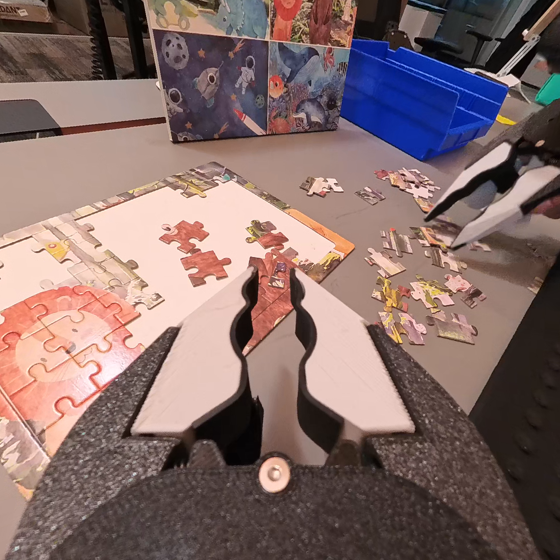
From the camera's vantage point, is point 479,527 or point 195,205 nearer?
point 479,527

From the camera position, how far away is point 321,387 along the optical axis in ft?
0.234

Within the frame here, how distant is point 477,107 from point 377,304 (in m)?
0.558

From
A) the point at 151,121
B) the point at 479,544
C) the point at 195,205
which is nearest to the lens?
the point at 479,544

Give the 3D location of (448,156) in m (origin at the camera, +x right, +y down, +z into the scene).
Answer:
(0.317, -0.228, 0.533)

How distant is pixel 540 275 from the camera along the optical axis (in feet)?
1.061

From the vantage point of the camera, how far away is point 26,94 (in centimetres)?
39.8

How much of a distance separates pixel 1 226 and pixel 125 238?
0.096 metres

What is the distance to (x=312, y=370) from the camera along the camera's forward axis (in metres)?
0.076

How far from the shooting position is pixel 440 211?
1.110 ft

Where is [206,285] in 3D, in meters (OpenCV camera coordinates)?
(-0.061, 0.006, 0.229)

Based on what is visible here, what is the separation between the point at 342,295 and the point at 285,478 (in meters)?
0.208

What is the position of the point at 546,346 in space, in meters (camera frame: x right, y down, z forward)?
(0.222, 0.056, 0.226)

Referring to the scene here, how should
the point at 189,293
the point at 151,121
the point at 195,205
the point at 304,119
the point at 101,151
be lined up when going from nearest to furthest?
the point at 189,293 → the point at 195,205 → the point at 101,151 → the point at 151,121 → the point at 304,119

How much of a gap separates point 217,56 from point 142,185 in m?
0.196

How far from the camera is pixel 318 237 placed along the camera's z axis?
29.8cm

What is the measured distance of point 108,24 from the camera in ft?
9.060

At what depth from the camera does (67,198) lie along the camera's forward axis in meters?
0.270

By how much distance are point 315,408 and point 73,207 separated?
11.77 inches

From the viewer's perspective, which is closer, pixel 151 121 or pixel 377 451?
pixel 377 451

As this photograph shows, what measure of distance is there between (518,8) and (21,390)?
7916mm

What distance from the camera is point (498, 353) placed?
0.234 metres
